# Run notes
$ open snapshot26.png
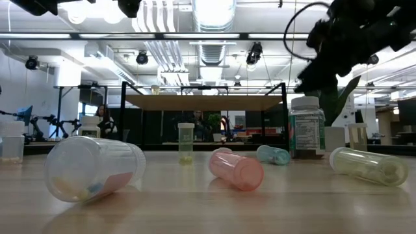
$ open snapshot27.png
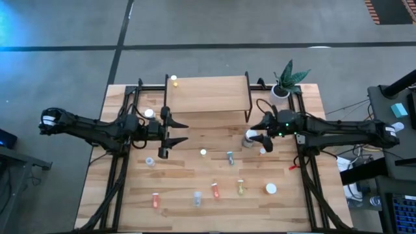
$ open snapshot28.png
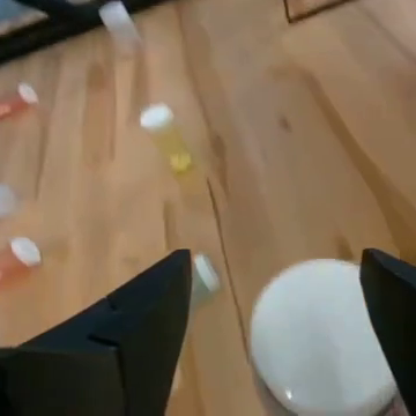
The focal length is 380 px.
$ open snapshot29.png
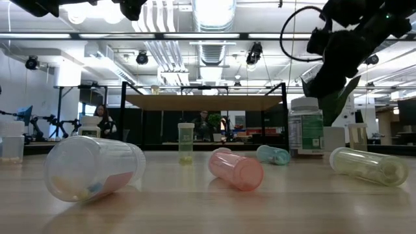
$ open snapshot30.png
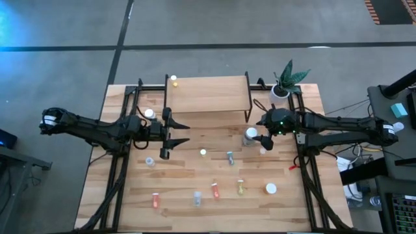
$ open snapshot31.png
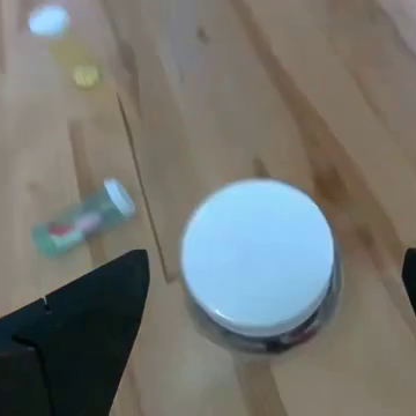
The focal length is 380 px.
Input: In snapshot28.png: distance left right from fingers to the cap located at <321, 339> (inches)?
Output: For the cap located at <321, 339>: 1.3 in to the right.
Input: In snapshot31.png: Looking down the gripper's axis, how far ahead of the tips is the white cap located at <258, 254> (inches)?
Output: 0.7 in in the pointing direction.
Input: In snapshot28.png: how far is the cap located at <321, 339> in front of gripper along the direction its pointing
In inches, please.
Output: 3.4 in from the fingertips.
